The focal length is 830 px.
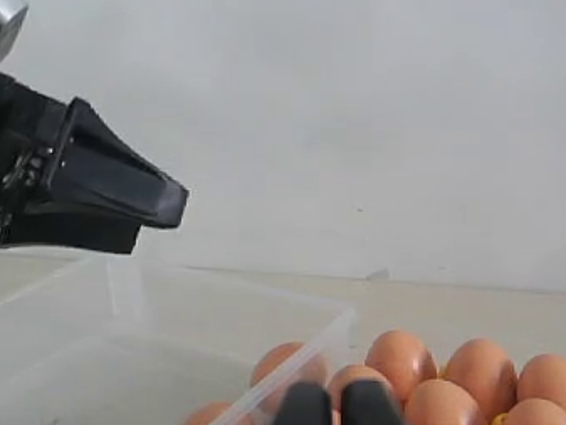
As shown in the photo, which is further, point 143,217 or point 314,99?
point 314,99

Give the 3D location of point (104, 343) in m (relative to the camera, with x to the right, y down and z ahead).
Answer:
(-0.140, 0.103, 0.667)

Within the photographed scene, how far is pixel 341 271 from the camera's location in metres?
0.745

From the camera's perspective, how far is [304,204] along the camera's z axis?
73.0cm

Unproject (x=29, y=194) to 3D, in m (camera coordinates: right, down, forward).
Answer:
(-0.113, -0.008, 0.381)

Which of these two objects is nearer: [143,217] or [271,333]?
[143,217]

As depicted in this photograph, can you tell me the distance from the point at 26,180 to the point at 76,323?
0.291 meters

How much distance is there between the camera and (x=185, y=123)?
739mm

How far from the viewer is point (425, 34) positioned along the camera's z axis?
24.93 inches

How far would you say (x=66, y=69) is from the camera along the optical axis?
760 millimetres

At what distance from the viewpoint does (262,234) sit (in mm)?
757

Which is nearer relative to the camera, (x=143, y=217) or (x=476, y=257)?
(x=143, y=217)

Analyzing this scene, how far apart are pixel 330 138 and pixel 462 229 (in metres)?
0.136

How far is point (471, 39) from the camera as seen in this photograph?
623 mm

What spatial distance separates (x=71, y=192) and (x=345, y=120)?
34.9cm

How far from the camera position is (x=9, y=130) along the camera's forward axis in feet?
1.196

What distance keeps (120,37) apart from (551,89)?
36.5 centimetres

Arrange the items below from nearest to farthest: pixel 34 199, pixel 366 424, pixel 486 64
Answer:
pixel 366 424
pixel 34 199
pixel 486 64

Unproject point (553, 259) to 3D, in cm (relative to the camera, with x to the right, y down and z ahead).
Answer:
(22.4, 3.9, 67.1)

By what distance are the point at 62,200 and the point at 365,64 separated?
1.138 ft

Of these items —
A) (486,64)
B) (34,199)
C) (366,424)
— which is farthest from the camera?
(486,64)

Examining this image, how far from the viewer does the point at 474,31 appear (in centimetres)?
62.0

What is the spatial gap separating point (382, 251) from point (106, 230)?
0.351 meters
